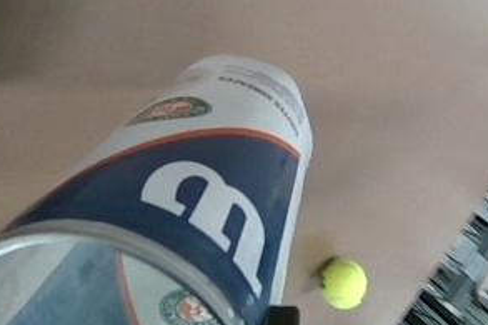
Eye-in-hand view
| the tennis ball located at (342, 279) width estimate | 6.6 centimetres |
| the tennis ball located at (342, 279) vs the can located at (154, 254) nearer | The can |
| the tennis ball located at (342, 279) to the can located at (154, 254) straight line | 77.4 centimetres |
